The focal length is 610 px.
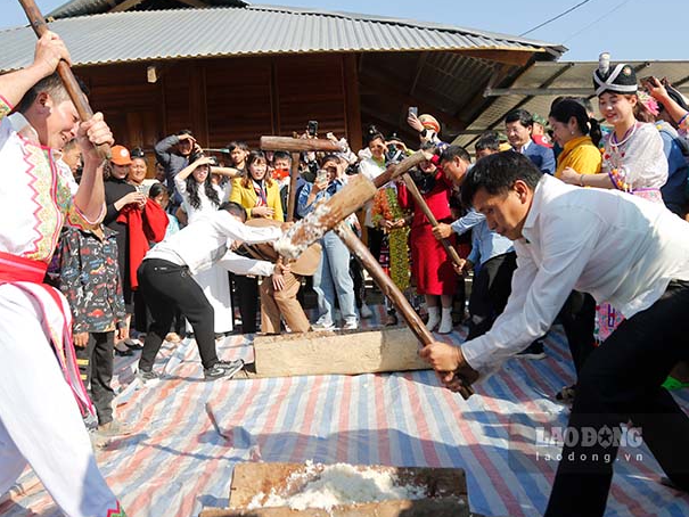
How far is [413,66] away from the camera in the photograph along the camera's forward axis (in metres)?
11.8

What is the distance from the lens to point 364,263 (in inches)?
99.1

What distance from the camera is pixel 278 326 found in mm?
6117

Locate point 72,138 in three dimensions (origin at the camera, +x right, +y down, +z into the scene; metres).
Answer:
(-1.21, -0.54, 2.69)

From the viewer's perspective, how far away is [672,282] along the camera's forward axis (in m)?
2.35

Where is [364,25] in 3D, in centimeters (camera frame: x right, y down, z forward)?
(37, -423, 1086)

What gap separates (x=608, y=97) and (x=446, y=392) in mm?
2180

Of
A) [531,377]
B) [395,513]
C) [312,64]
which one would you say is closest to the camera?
[395,513]

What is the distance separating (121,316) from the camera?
13.0ft

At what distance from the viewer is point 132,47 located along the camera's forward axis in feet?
30.7

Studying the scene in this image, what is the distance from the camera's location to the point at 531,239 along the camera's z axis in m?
2.40

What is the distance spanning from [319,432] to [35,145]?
2.28 metres

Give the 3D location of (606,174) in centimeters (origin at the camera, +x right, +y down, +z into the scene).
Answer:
(152, -49, 350)

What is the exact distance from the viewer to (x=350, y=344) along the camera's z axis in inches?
189

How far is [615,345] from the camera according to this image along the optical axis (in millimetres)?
2306

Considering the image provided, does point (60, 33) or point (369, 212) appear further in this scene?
point (60, 33)

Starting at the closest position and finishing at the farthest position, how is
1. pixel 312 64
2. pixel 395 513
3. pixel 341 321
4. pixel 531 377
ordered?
pixel 395 513 → pixel 531 377 → pixel 341 321 → pixel 312 64

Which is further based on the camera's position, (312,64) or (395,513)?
(312,64)

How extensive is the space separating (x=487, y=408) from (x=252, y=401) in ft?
5.46

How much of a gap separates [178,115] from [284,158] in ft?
11.4

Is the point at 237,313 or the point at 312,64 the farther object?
the point at 312,64

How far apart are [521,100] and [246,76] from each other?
6.08 m

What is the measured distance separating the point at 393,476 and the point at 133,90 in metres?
10.2
